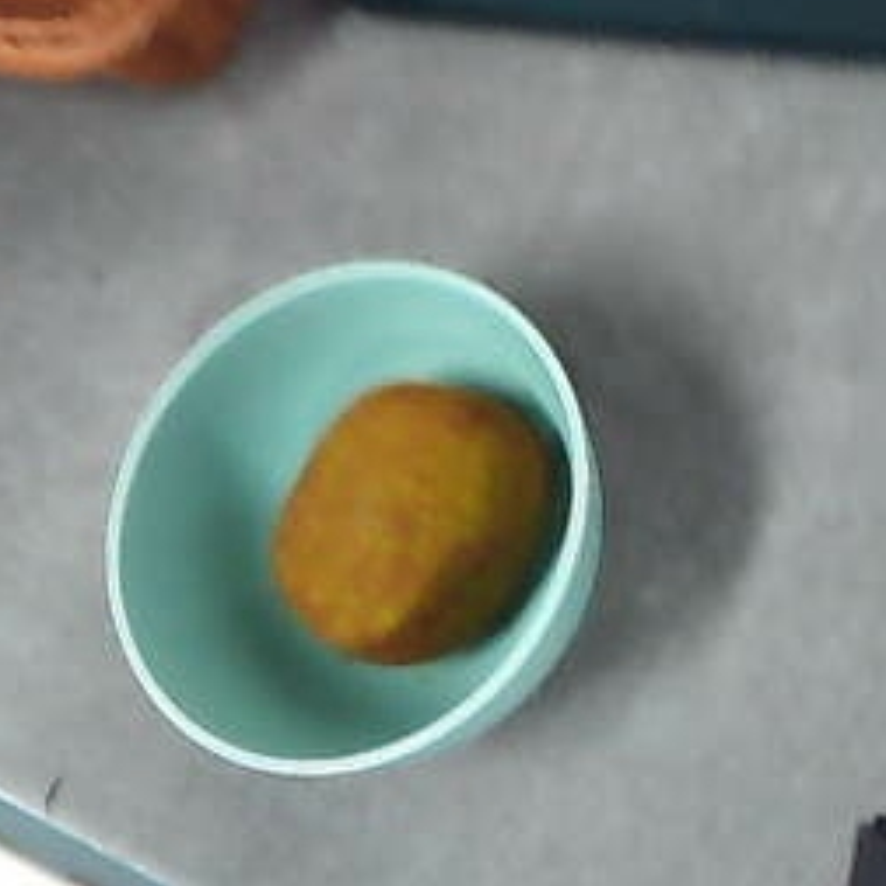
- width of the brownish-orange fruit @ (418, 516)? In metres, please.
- 0.058 m
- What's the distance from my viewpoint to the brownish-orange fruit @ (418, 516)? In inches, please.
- 13.9 in
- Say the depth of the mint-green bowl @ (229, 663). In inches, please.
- 14.9 in
